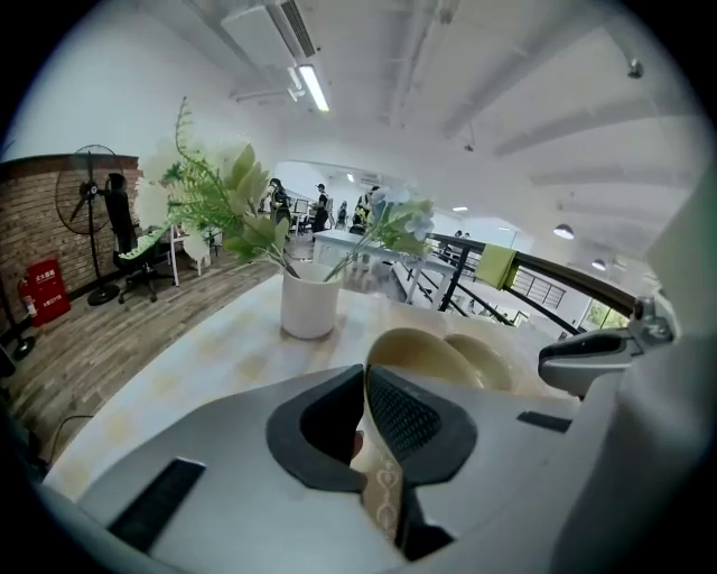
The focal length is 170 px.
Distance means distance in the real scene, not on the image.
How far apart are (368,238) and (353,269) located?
2.908 m

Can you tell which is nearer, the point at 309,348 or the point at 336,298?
the point at 309,348

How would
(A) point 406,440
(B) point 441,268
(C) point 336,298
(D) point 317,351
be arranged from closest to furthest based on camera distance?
1. (A) point 406,440
2. (D) point 317,351
3. (C) point 336,298
4. (B) point 441,268

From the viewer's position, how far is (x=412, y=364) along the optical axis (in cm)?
14.7

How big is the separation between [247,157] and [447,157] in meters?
4.380

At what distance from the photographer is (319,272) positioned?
25.7cm

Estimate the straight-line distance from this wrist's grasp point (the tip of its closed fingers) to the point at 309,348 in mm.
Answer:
140

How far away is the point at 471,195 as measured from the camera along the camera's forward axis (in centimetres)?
328.8

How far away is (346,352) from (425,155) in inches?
168.54

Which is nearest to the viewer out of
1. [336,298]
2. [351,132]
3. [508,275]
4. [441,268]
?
[336,298]

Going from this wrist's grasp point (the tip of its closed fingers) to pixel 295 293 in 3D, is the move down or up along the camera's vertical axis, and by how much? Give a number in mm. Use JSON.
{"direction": "up", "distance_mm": 43}

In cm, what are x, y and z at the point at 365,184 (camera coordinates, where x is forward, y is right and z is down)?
(422.2, 11.6, -275.6)

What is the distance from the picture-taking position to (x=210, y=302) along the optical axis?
1.300 metres

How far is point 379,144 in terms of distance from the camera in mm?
3030

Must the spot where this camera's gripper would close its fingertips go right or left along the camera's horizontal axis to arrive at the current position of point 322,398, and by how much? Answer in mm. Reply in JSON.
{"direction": "left", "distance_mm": 26}

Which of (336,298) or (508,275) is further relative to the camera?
(508,275)

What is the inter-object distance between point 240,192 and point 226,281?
84.79 inches

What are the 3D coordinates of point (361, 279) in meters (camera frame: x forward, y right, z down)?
(2.758, -0.004, -0.089)

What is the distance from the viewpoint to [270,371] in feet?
0.551

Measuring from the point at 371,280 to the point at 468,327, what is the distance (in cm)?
246.2

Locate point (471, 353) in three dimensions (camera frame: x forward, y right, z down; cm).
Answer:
(21.6, 16.3, 10.2)

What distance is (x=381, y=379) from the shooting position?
89 mm

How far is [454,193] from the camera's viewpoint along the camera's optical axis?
10.971ft

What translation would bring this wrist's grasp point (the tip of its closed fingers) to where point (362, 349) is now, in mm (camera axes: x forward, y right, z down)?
(134, -7, 43)

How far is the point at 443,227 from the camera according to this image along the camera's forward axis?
13.167ft

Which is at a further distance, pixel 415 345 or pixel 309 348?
pixel 309 348

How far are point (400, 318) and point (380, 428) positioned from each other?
278 millimetres
